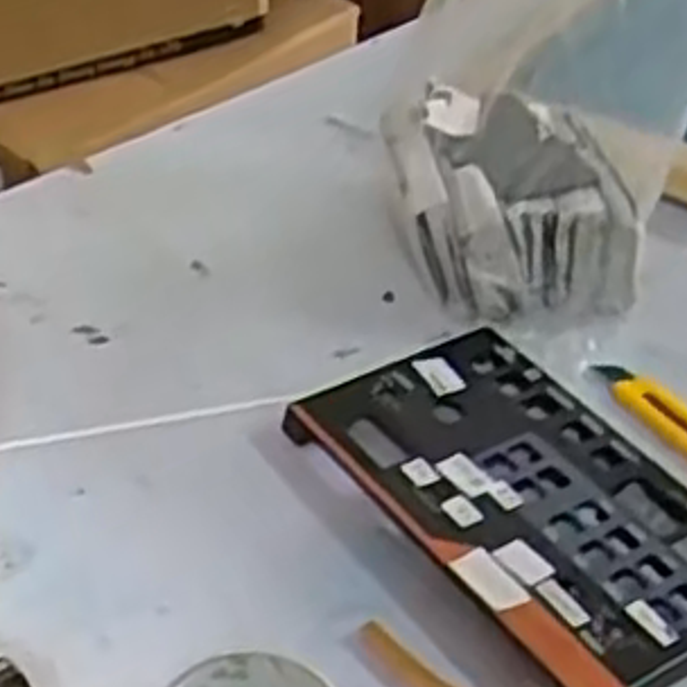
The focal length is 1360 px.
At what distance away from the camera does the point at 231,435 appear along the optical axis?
75.7 centimetres

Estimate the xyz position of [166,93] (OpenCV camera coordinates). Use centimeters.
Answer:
(-19.6, -27.5, 151.1)

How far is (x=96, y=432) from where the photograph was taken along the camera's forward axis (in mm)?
748

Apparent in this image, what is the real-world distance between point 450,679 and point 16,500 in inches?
9.85

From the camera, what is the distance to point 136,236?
926 mm

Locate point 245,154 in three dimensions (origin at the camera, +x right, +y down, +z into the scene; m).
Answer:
(-0.071, -0.135, 0.984)

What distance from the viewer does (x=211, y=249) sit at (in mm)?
921

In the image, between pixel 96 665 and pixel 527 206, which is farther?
pixel 527 206

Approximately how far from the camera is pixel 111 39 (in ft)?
5.149

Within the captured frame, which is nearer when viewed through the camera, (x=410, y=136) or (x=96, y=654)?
(x=96, y=654)

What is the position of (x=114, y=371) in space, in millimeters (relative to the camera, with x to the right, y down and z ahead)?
(-137, 17, 809)

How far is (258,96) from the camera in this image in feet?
3.383

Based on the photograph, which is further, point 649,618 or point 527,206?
point 527,206

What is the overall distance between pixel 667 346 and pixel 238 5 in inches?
36.21

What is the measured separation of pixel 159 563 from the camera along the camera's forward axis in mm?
700

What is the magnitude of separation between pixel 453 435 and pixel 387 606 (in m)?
0.123

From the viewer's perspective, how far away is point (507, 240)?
0.819 meters

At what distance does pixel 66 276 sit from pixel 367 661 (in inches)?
14.15

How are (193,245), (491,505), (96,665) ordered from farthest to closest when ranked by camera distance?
(193,245), (491,505), (96,665)

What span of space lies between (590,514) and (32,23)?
40.11 inches

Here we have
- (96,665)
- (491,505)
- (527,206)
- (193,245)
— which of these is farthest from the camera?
(193,245)

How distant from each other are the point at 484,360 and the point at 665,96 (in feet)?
0.620

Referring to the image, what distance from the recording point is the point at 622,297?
0.856 metres
